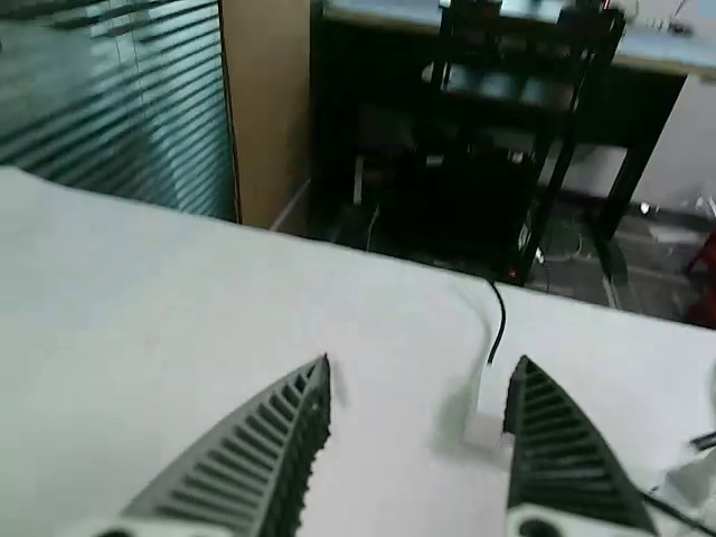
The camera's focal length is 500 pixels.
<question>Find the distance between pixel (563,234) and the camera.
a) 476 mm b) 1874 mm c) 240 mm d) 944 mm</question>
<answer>b</answer>
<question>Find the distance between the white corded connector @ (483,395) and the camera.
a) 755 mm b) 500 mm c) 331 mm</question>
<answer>c</answer>
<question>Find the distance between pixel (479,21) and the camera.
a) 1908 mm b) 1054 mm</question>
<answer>b</answer>
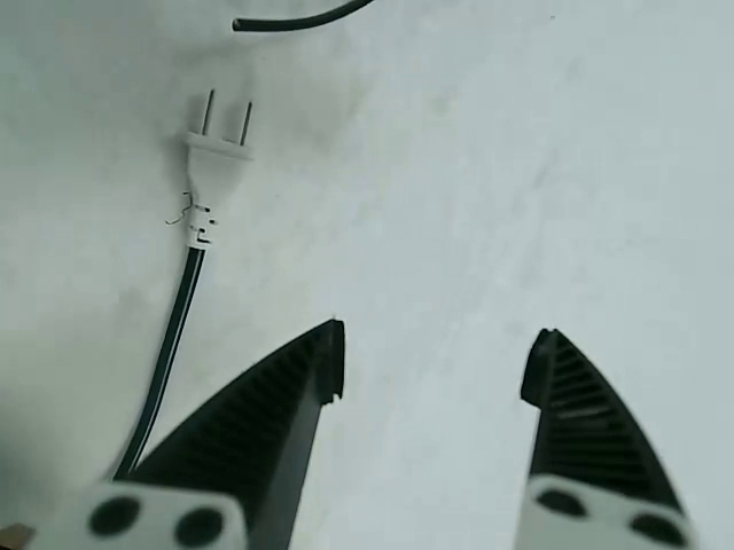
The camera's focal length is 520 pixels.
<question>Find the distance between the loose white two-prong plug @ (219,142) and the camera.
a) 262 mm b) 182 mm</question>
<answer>b</answer>
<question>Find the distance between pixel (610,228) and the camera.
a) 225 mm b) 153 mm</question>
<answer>a</answer>
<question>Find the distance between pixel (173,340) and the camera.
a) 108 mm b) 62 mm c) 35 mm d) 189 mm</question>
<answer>d</answer>
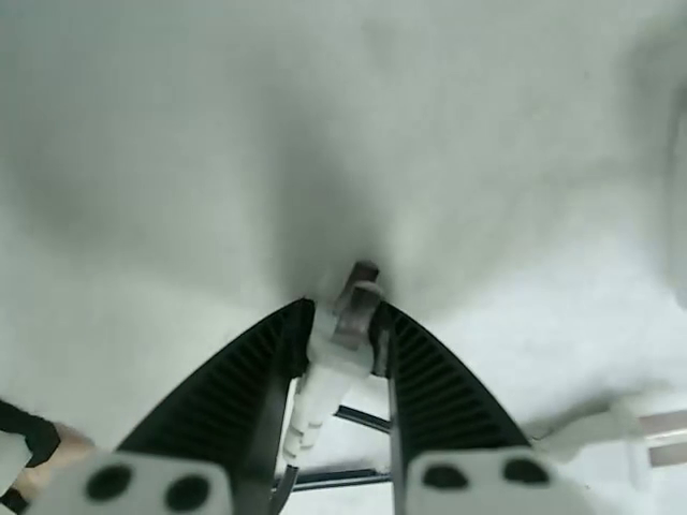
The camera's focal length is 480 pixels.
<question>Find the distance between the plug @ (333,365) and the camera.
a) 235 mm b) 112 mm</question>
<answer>b</answer>
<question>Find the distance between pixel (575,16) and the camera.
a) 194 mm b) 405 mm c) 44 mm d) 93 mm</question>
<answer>d</answer>
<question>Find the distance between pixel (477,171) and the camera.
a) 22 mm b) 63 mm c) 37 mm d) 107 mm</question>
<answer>d</answer>
